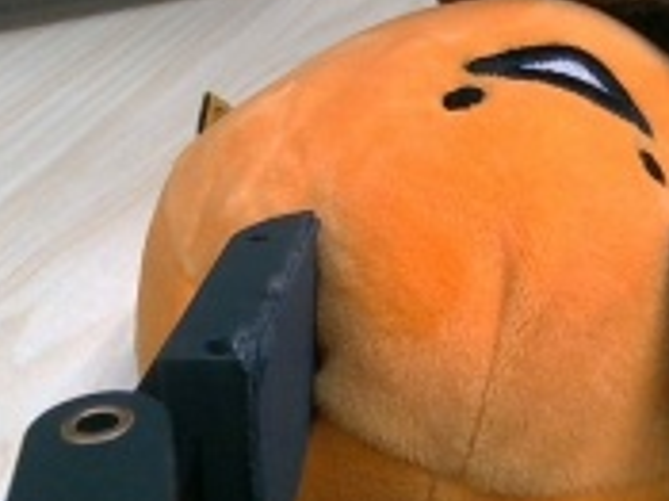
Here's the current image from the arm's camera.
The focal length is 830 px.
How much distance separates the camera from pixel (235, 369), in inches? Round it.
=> 3 inches
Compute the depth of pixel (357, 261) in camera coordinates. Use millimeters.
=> 92 millimeters
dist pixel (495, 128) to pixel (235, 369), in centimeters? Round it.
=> 5 centimeters
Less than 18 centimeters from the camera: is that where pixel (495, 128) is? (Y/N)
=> Y
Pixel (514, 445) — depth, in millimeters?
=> 84 millimeters
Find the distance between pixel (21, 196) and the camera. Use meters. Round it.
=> 0.24 meters
